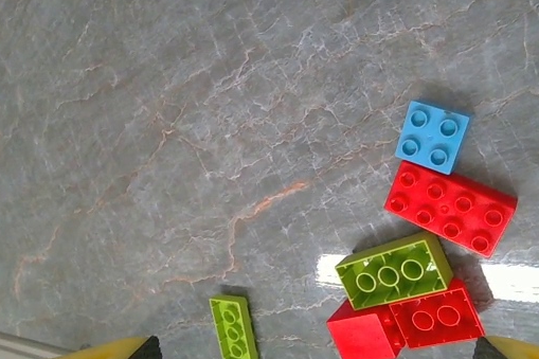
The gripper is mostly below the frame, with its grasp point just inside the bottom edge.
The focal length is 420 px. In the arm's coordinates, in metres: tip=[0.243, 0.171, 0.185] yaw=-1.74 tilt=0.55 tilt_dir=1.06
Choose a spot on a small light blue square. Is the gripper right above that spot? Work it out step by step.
Small light blue square: at (433, 132)
Where the gripper would land: (459, 197)
Offset right in the image ≈ -0.016 m
Offset up in the image ≈ 0.034 m
Image right, in the arm's axes = (cos(yaw), sin(yaw)) = (cos(-1.74), sin(-1.74)) = (-0.168, -0.986)
Image up, in the arm's axes = (-sin(yaw), cos(yaw)) = (0.986, -0.168)
Move = offset right × image right + offset up × image up = -0.016 × (-0.168, -0.986) + 0.034 × (0.986, -0.168) = (0.036, 0.010) m
Goal = tip + move = (0.243, 0.171) + (0.036, 0.010) = (0.279, 0.181) m
Length of the move = √(0.036² + 0.010²) = 0.037 m
Lined up (within 0.02 m)? 0.037 ≥ 0.02, so no
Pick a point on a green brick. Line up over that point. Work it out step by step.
Green brick: at (406, 268)
Where the gripper would land: (459, 197)
Offset right in the image ≈ -0.026 m
Offset up in the image ≈ -0.047 m
Image right, in the arm's axes = (cos(yaw), sin(yaw)) = (cos(-1.74), sin(-1.74)) = (-0.168, -0.986)
Image up, in the arm's axes = (-sin(yaw), cos(yaw)) = (0.986, -0.168)
Move = offset right × image right + offset up × image up = -0.026 × (-0.168, -0.986) + (-0.047) × (0.986, -0.168) = (-0.042, 0.034) m
Goal = tip + move = (0.243, 0.171) + (-0.042, 0.034) = (0.201, 0.205) m
Length of the move = √((-0.042)² + 0.034²) = 0.054 m
Lined up already (within 0.02 m)? 0.054 ≥ 0.02, so no
